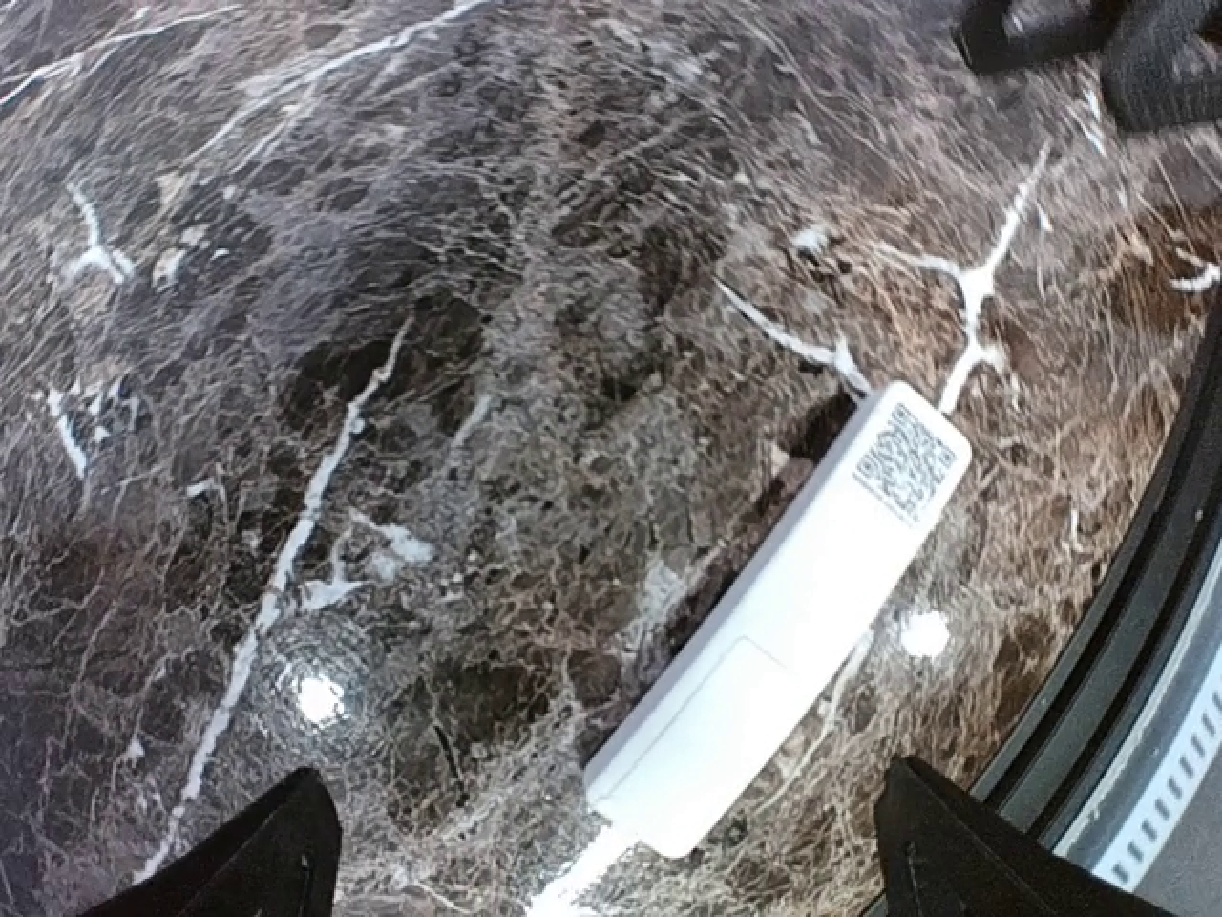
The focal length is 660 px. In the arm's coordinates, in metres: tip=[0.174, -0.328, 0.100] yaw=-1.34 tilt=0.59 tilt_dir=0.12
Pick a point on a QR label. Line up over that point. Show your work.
QR label: at (905, 467)
Going straight down, the gripper lands at: (586, 700)
Error right in the picture ≈ 0.091 m
Error up in the picture ≈ 0.063 m
Picture right, in the arm's axes = (cos(yaw), sin(yaw)) = (cos(-1.34), sin(-1.34)) = (0.229, -0.973)
Picture up, in the arm's axes = (-sin(yaw), cos(yaw)) = (0.973, 0.229)
Move = error right × picture right + error up × picture up = 0.091 × (0.229, -0.973) + 0.063 × (0.973, 0.229) = (0.082, -0.074) m
Target = tip + move = (0.174, -0.328) + (0.082, -0.074) = (0.256, -0.402) m
Distance to move = √(0.082² + (-0.074)²) = 0.110 m
Already lined up (within 0.02 m)? 0.110 ≥ 0.02, so no
